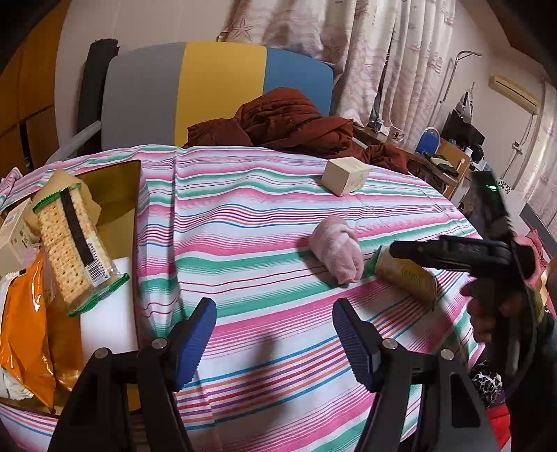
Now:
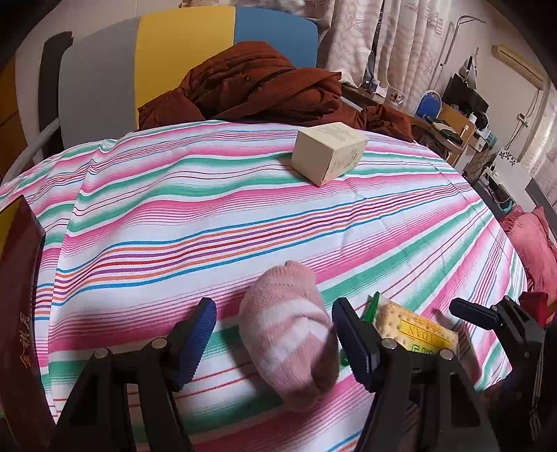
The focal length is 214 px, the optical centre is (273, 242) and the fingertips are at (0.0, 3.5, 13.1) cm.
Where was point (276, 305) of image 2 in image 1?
[334, 225]
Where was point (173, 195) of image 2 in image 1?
[255, 187]
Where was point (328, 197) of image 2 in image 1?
[345, 202]
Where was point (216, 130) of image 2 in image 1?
[267, 154]
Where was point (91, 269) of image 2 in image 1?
[207, 216]
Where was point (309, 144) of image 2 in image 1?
[334, 168]
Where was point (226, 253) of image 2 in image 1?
[293, 220]
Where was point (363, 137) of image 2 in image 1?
[368, 167]
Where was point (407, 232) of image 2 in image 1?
[396, 227]
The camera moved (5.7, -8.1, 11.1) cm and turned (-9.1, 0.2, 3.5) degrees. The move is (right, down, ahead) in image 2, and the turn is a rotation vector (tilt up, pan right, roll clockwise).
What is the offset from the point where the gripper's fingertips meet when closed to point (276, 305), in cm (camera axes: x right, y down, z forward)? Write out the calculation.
Match in image 1: (334, 225)
Lens distortion: small
Without the rotation = (334, 225) rotated by (9.1, -0.2, -3.5) degrees = (333, 186)
Shift in y = 186 - 305 = -119 px
Pixels from centre = 186 - 242 = -56 px
Depth = (focal length × move down - pixels from centre × move ahead) / shift = (214 × (-8.1) - (-56) × 11.1) / (-119) = (-1733.4 - (-621.6)) / (-119) = -1111.8 / (-119) = 9.3 cm
Right of the camera = (x - centre x) × depth / focal length = (276 - 273) × 9.3 / 214 = 0.1 cm
Down from the camera = (y - centre y) × depth / focal length = (305 - 242) × 9.3 / 214 = 2.7 cm
Offset = (right, down, depth) - fingertips = (0.1, 2.7, 9.3) - (0.0, 3.5, 13.1) = (0.1, -0.8, -3.8) cm
Is that point where the fingertips would close? maybe
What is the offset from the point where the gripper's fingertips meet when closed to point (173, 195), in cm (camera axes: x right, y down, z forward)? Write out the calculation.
Match in image 1: (255, 187)
Lens distortion: too large to triangulate
Depth by eye ≈ 17.3 cm
Right of the camera ≈ -9.0 cm
Down from the camera ≈ -4.2 cm
Offset = (right, down, depth) - fingertips = (-9.0, -4.2, 17.3) - (0.0, 3.5, 13.1) = (-9.0, -7.7, 4.2) cm
Is that point where the fingertips would close? no
